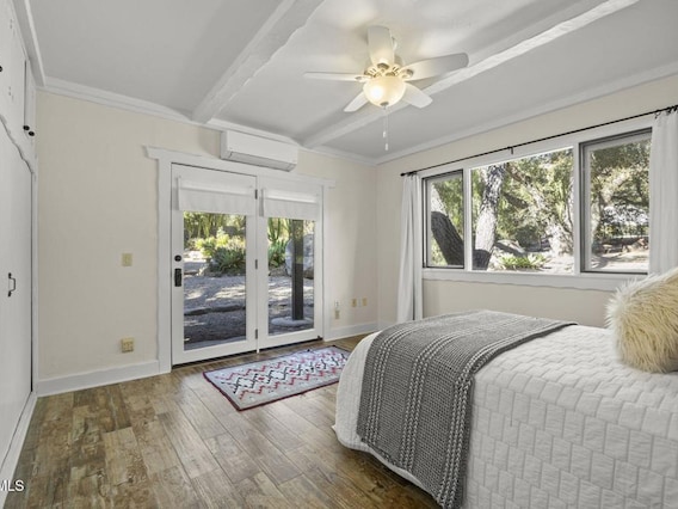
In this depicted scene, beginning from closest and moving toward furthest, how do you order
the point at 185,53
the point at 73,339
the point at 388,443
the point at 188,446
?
the point at 388,443, the point at 188,446, the point at 185,53, the point at 73,339

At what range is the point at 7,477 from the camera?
175 centimetres

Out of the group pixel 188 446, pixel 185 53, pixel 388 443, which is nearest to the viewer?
pixel 388 443

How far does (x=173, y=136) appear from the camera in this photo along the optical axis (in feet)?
11.2

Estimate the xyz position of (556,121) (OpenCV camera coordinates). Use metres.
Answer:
(2.03, -1.24, 3.09)

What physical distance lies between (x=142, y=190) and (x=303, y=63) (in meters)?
1.90

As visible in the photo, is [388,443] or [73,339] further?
[73,339]

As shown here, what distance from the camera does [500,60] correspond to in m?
2.30

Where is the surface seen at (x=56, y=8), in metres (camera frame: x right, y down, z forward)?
(-1.64, -1.43, 2.07)

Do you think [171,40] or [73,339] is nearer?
[171,40]

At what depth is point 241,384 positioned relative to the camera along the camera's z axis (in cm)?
296

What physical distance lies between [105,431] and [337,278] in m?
2.89

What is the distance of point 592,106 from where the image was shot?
2.87 meters

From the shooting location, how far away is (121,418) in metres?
2.41

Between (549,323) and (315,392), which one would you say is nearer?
(549,323)

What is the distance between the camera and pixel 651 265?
2.47 metres

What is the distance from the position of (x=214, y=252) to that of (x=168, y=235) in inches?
18.2

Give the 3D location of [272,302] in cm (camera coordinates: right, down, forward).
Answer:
(-77, 57, 406)

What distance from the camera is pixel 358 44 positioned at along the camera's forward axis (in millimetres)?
2286

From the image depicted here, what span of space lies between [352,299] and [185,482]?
126 inches

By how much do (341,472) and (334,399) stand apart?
89 centimetres

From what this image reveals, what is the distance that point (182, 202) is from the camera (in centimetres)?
342

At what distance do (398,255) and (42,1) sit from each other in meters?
3.94
